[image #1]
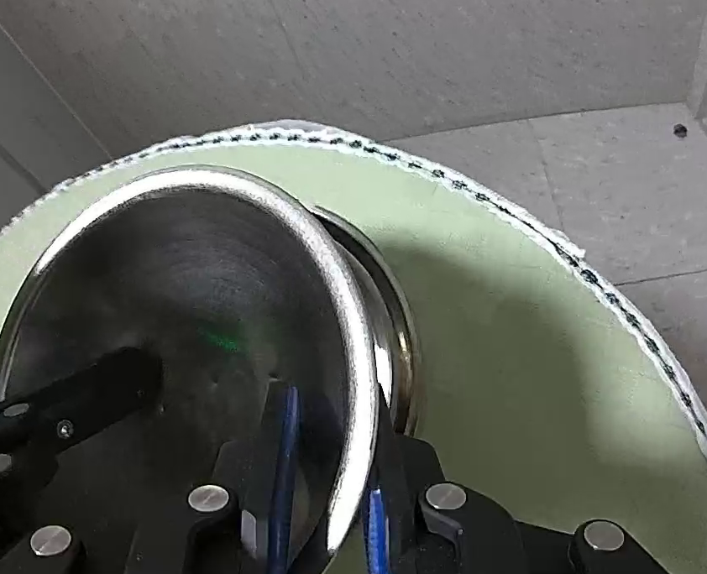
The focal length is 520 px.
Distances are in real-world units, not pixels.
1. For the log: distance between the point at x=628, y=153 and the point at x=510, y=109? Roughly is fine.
approx 0.4 m
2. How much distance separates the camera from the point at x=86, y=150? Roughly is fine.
1.3 m.
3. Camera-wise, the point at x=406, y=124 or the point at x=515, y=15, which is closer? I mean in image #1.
Looks like the point at x=515, y=15.
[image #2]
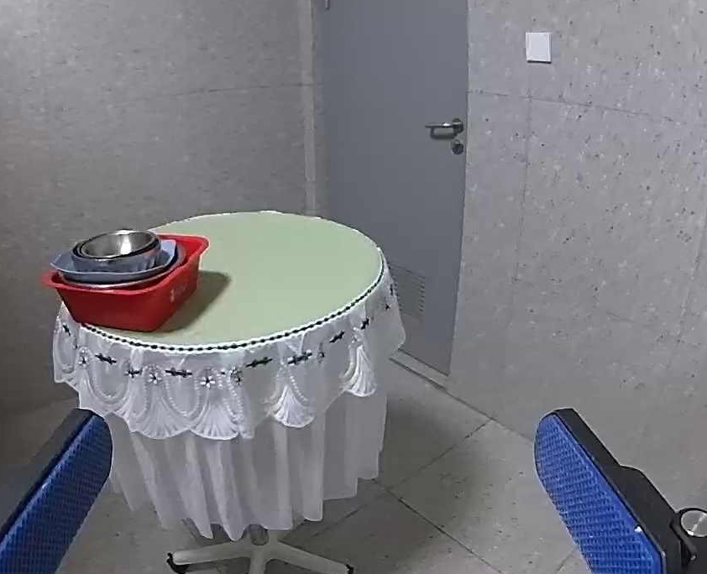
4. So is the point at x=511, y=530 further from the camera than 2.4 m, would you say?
no
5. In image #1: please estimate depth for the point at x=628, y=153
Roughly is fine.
Its depth is about 1.2 m.
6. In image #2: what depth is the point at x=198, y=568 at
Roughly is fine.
Looks like 1.2 m.
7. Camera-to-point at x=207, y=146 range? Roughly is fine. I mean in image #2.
The depth is 1.9 m.
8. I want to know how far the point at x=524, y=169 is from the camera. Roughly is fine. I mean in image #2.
Its depth is about 1.4 m.
